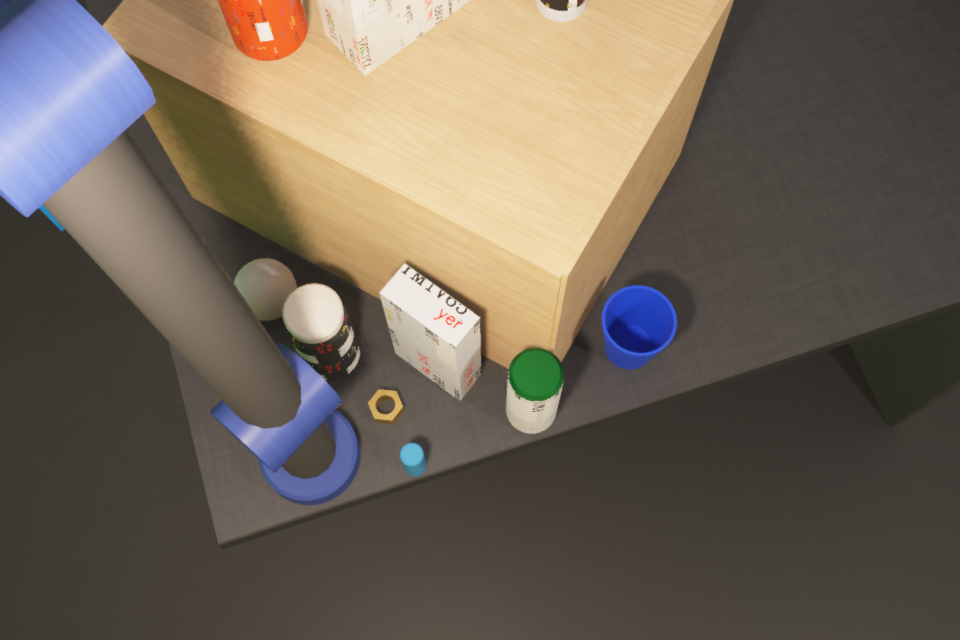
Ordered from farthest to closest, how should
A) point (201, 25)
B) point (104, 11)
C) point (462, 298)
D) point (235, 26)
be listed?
point (104, 11) → point (462, 298) → point (201, 25) → point (235, 26)

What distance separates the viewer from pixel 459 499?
6.281 feet

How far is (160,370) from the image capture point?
6.569ft

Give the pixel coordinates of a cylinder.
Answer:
(413,459)

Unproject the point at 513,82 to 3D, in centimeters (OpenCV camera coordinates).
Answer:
(2.9, -20.2, 90.3)

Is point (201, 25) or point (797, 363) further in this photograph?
point (797, 363)

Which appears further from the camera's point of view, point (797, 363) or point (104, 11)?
point (797, 363)

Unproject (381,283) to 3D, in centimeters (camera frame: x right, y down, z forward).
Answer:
(-10.3, -3.8, 111.3)

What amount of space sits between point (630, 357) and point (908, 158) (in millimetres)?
436

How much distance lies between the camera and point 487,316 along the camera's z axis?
1023mm

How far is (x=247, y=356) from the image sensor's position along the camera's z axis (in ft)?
2.501

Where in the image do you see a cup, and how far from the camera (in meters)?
(637,326), 1.151 meters

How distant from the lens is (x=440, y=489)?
75.63 inches

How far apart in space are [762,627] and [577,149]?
1.237 m

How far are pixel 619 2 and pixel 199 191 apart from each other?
516 millimetres

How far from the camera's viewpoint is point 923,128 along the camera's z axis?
4.053 feet

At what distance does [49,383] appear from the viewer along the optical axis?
78.54 inches

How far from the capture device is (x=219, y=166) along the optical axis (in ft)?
3.473

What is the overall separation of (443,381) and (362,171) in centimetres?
29.9
